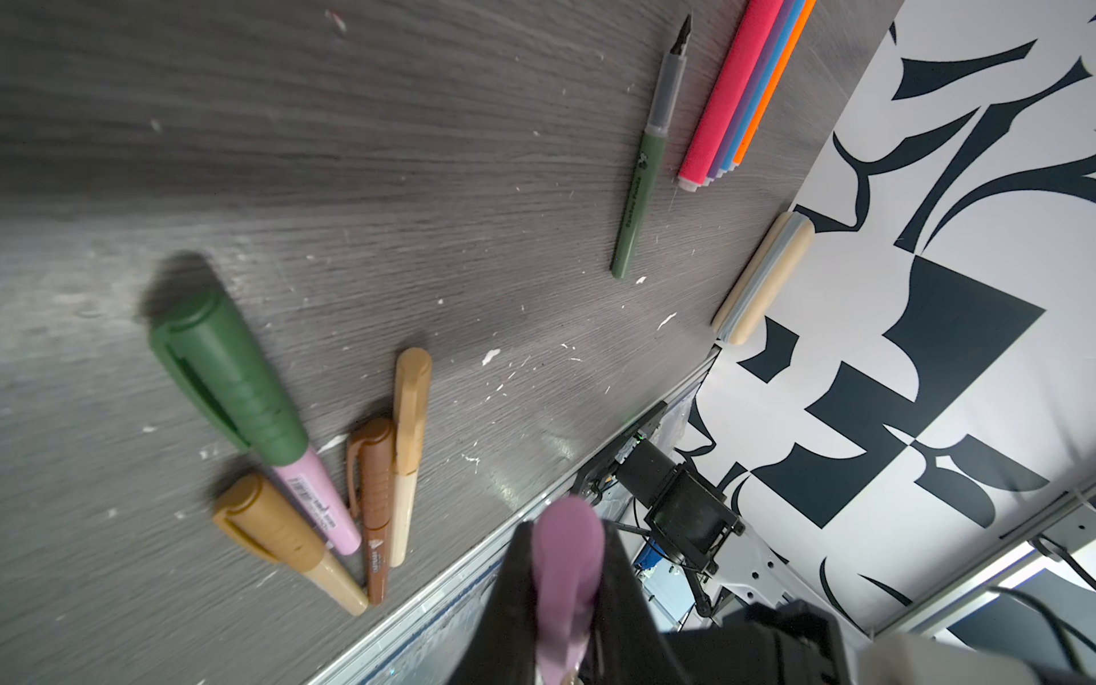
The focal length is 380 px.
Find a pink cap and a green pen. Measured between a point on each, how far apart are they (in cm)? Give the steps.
Pink cap: pixel (568, 534), depth ≈ 6.5 cm
Green pen: pixel (652, 146), depth ≈ 18.5 cm
Difference in the image plane ≈ 12.2 cm
Depth difference = 18.5 − 6.5 = 12.0 cm
Total distance = √(difference in the image plane² + depth difference²) = √(12.2² + 12.0²) = 17.1 cm
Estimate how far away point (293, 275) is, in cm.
10.5
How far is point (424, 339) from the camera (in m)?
0.153
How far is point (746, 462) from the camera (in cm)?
72.8
